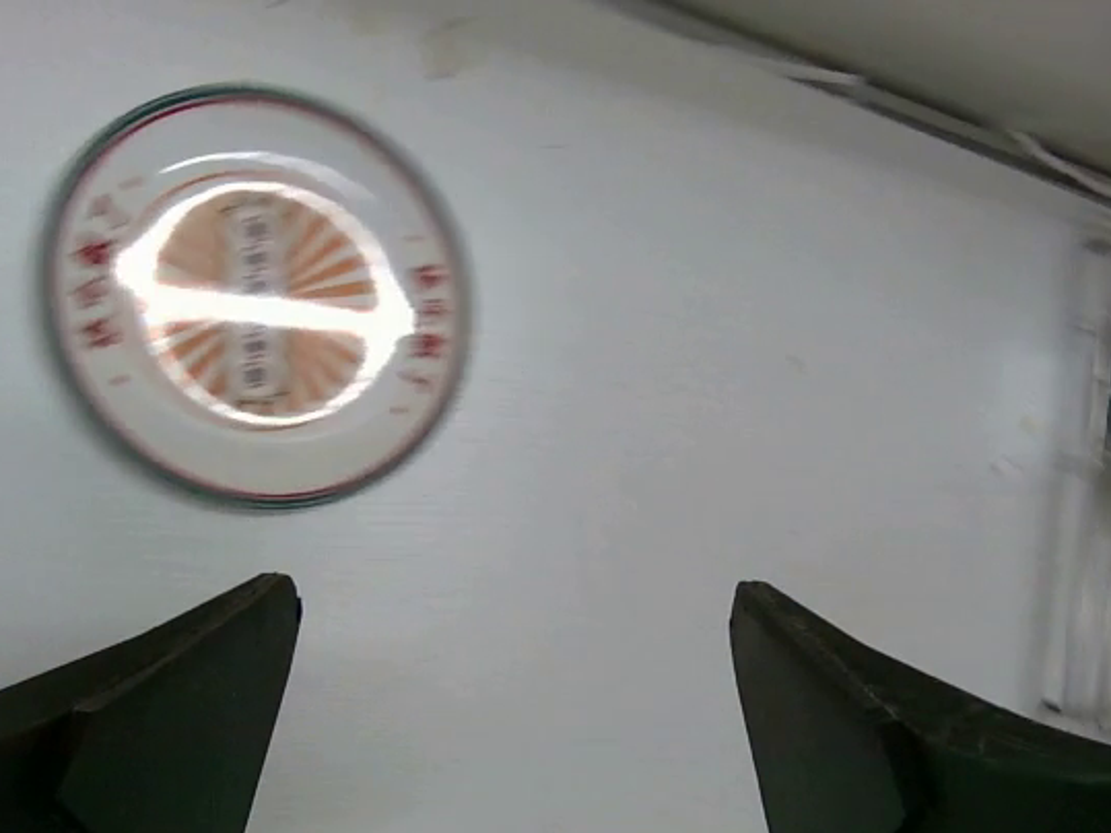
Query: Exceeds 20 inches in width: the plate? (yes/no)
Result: No
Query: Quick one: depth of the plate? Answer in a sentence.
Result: The depth is 14.1 inches.
